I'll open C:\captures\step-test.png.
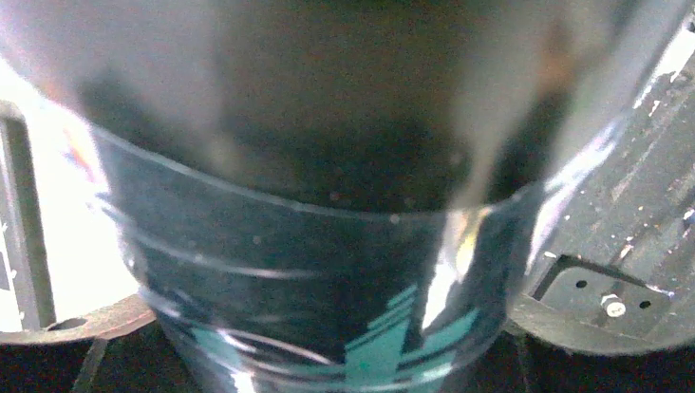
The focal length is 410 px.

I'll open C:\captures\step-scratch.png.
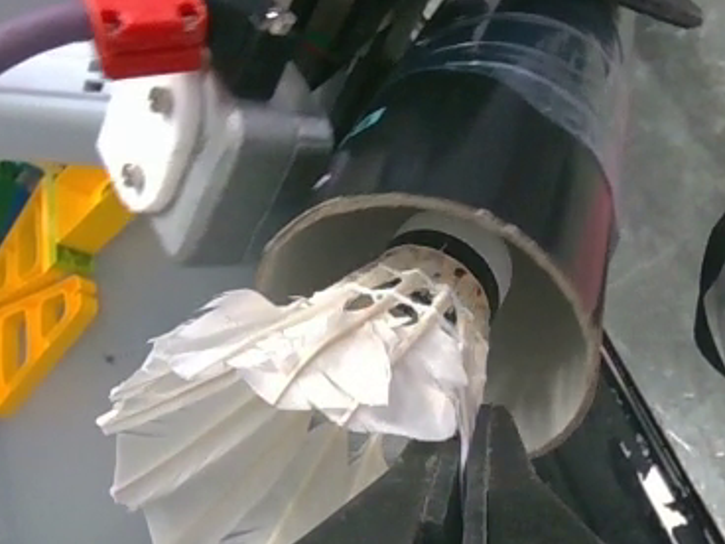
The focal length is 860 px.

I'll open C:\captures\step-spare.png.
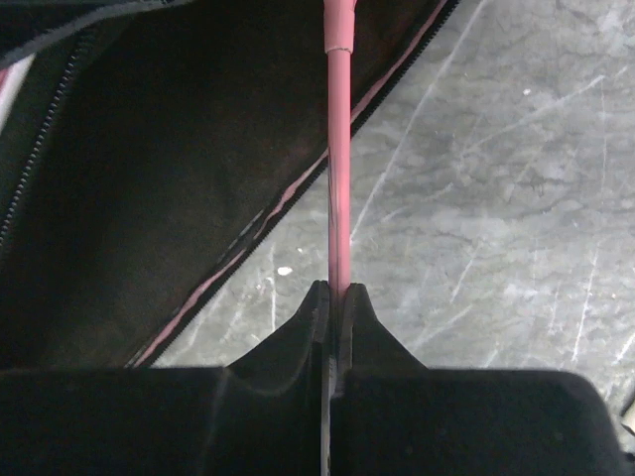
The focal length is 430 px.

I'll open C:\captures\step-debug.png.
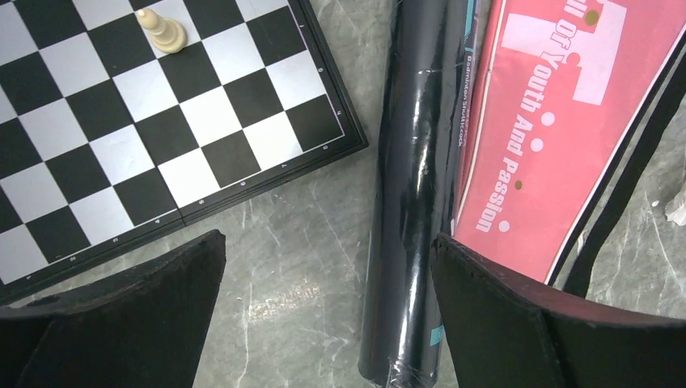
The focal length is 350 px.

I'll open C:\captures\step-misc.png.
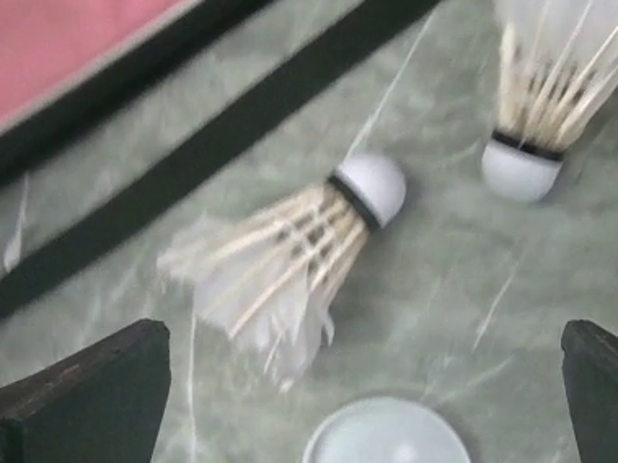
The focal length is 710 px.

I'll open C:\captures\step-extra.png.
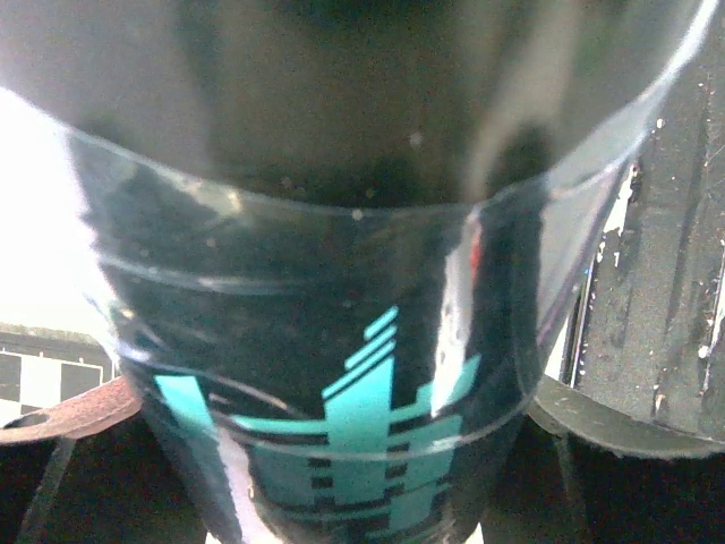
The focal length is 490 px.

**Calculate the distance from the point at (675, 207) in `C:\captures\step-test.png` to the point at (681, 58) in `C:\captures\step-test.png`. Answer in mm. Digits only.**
77

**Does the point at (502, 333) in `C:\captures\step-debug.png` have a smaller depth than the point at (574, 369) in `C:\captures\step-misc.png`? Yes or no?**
Yes.

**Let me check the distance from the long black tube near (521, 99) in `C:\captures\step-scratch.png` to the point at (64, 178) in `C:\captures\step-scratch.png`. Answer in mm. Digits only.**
628

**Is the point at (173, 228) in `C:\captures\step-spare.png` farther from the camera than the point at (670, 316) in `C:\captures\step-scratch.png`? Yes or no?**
No.

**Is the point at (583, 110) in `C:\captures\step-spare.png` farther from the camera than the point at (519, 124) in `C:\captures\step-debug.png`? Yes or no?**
No.

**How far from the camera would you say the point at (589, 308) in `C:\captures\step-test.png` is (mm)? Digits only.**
236

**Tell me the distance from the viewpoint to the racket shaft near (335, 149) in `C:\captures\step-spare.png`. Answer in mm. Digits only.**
132

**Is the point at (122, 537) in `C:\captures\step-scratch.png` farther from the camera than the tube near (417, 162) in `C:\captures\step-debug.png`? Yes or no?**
Yes.

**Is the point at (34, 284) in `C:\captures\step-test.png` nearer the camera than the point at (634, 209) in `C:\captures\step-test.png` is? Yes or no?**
No.

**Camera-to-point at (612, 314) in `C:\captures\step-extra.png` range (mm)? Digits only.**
268

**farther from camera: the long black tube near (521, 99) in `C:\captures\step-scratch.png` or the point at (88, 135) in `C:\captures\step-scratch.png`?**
point at (88, 135) in `C:\captures\step-scratch.png`

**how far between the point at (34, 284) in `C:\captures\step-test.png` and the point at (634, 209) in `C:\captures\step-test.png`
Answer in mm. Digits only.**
361

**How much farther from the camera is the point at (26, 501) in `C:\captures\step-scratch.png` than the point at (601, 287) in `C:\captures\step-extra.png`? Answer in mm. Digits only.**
425

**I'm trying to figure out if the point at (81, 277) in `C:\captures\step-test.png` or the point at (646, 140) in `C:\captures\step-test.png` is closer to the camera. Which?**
point at (646, 140) in `C:\captures\step-test.png`

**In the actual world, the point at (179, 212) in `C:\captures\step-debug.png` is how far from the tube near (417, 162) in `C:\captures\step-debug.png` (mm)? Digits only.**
187

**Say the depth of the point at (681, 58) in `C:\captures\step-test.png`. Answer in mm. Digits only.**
179

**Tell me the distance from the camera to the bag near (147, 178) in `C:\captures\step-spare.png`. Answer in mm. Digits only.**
233

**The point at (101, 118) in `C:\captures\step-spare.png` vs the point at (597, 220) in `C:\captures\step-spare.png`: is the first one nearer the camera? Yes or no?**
Yes.

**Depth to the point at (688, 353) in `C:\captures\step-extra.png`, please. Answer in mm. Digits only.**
256

